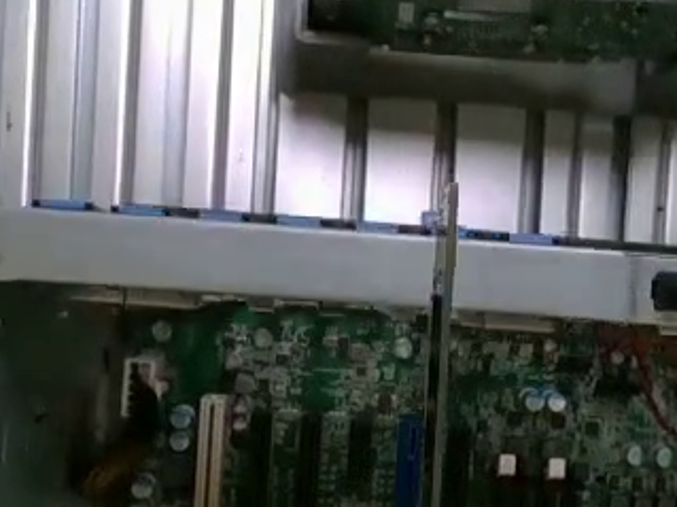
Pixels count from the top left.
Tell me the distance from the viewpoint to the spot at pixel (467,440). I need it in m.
0.347 meters
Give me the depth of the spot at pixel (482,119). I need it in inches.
14.8 inches
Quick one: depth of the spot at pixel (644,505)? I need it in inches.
13.6 inches
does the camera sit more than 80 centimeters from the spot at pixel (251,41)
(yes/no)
no
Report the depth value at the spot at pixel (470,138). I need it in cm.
37.6 centimeters
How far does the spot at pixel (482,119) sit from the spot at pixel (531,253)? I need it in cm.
18.6 centimeters
